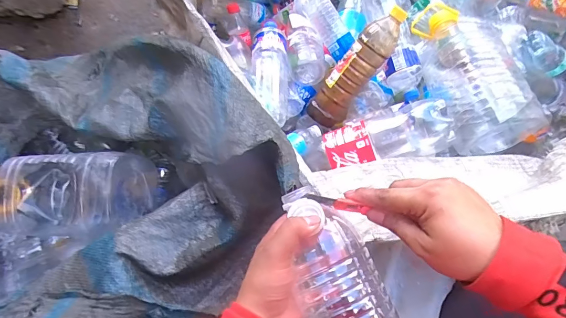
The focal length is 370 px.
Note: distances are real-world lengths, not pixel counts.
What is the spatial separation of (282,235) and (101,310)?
31.6 centimetres

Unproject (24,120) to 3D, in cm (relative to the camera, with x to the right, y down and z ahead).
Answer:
(-52.1, -7.7, 73.7)

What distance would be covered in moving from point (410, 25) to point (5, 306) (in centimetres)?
87.8

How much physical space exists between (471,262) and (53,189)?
0.736 metres

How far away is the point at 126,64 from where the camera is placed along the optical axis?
72.1 cm

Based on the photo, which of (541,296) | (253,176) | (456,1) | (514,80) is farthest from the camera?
(456,1)

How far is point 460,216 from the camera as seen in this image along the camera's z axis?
10.79 inches

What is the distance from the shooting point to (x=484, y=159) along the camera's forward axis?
637mm

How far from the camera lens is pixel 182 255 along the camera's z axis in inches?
19.99

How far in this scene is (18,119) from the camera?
73.3 cm

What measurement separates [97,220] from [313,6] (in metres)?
0.608

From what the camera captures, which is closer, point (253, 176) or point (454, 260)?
point (454, 260)

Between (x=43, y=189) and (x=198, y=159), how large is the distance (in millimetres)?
395

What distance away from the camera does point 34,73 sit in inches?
26.86

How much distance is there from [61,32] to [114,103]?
1043 mm

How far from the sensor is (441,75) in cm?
72.5

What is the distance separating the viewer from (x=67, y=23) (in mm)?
1431

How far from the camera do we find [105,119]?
625mm

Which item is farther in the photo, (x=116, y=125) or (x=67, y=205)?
(x=67, y=205)

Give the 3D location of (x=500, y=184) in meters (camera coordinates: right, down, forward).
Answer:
(0.338, 0.040, 0.568)

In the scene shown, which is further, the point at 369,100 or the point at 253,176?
the point at 369,100

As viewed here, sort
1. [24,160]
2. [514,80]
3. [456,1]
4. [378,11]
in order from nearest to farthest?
1. [24,160]
2. [514,80]
3. [378,11]
4. [456,1]

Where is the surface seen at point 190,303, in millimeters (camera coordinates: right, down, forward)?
(-132, 207, 524)
